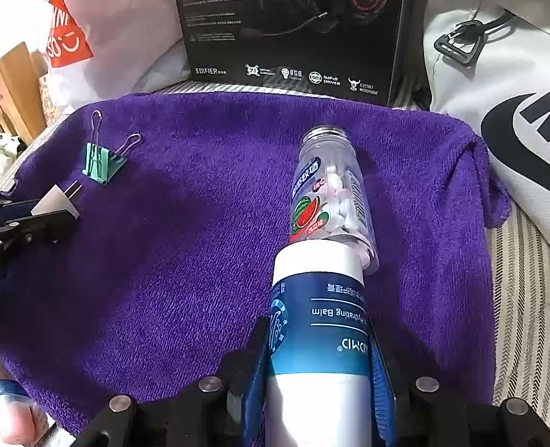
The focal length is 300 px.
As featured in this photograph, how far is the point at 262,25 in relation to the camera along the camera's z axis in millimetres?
223

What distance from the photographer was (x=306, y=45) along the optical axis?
0.730 ft

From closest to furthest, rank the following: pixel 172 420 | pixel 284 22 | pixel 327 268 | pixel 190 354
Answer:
pixel 172 420 → pixel 327 268 → pixel 190 354 → pixel 284 22

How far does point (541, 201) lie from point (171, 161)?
0.239 m

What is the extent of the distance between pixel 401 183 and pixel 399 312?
0.079m

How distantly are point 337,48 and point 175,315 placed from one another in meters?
0.221

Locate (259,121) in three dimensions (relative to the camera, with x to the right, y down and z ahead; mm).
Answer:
(-12, -68, 196)

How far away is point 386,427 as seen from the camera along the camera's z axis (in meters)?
0.062

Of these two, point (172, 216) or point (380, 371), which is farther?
point (172, 216)

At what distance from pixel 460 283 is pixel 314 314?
0.200 ft

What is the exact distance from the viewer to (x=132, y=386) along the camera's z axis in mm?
114

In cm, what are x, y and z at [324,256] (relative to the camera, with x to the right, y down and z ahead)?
(1.7, 1.2, 10.4)

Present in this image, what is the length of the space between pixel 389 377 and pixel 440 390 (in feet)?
0.050

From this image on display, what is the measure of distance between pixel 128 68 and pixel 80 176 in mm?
130

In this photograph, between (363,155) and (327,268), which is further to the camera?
(363,155)

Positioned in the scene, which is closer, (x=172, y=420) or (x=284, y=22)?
(x=172, y=420)

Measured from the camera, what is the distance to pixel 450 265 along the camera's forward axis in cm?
11.1

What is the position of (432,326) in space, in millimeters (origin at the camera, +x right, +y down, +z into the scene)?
(66, 43, 110)

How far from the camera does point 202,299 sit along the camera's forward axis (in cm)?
13.8

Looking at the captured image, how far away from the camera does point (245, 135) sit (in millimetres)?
203

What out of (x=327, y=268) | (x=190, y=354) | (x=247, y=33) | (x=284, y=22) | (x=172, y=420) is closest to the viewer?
(x=172, y=420)

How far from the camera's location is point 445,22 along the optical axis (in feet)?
0.527

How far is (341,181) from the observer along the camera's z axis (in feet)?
0.414
